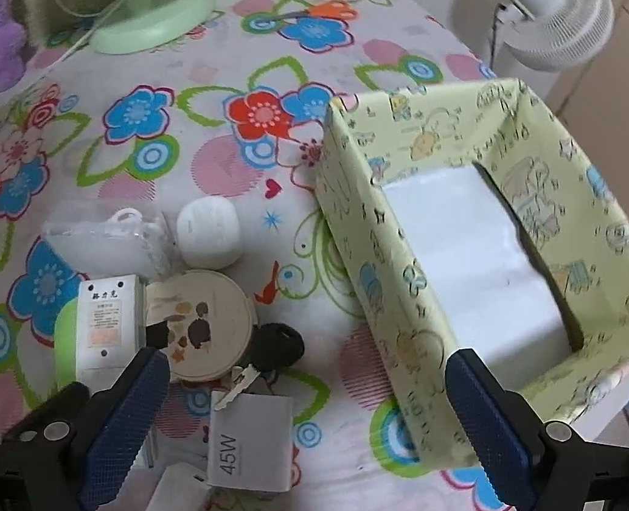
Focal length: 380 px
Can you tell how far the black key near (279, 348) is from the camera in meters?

0.223 metres

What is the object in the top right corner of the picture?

A white fan

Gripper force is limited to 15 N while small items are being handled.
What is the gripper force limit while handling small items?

The gripper force limit is 15 N.

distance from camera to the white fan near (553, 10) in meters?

0.501 metres

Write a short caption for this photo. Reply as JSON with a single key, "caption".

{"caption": "A robot gripper over a floral cloth with a group of small items and an open patterned box"}

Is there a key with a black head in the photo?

Yes, there is.

